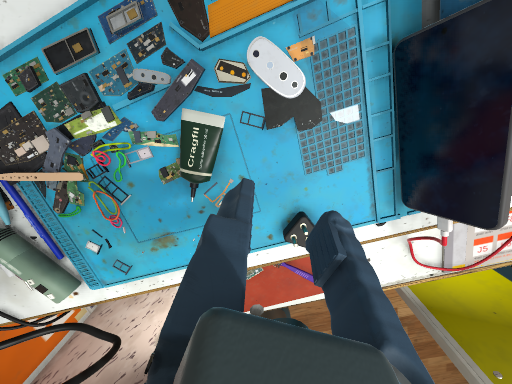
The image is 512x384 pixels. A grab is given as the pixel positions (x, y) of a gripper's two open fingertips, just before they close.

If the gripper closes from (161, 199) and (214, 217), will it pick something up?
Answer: No

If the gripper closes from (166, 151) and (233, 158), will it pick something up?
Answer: Yes

